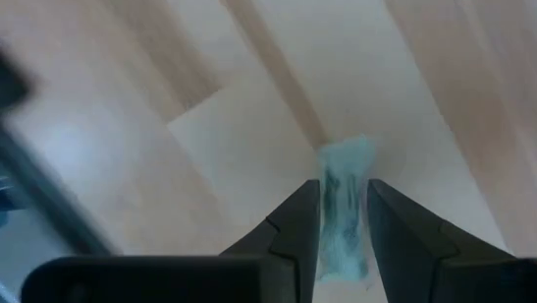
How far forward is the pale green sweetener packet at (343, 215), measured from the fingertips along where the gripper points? 0.7 cm
